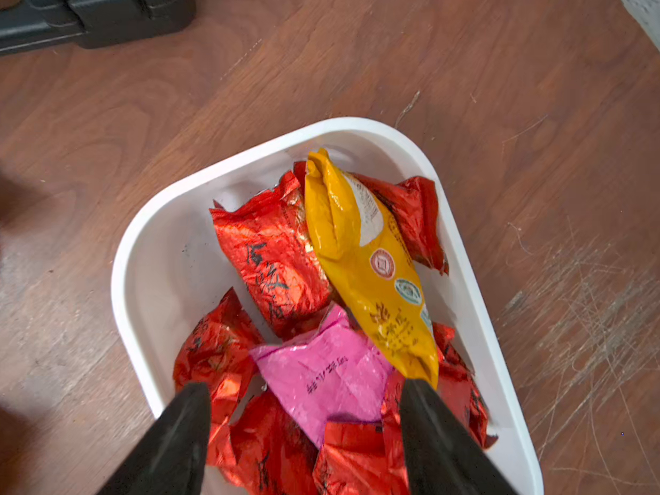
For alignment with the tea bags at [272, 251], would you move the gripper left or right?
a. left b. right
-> a.
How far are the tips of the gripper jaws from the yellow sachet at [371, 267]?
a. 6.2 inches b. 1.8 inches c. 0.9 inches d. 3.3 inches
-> d.
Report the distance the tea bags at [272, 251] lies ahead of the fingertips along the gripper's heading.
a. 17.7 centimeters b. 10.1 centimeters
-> b.
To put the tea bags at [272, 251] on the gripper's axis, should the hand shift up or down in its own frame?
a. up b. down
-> b.
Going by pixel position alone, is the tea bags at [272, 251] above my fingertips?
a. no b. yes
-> b.
